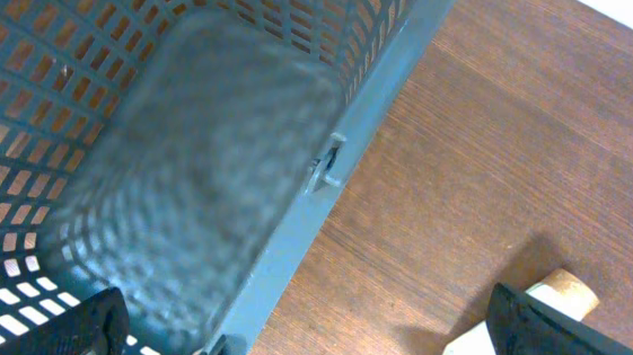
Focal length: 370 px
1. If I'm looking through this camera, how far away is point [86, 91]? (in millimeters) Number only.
367
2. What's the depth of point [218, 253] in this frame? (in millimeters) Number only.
404
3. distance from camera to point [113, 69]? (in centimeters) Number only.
39.0
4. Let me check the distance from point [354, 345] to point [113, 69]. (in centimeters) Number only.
40.7
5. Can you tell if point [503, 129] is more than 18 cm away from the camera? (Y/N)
Y.
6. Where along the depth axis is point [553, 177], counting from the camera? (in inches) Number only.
17.1
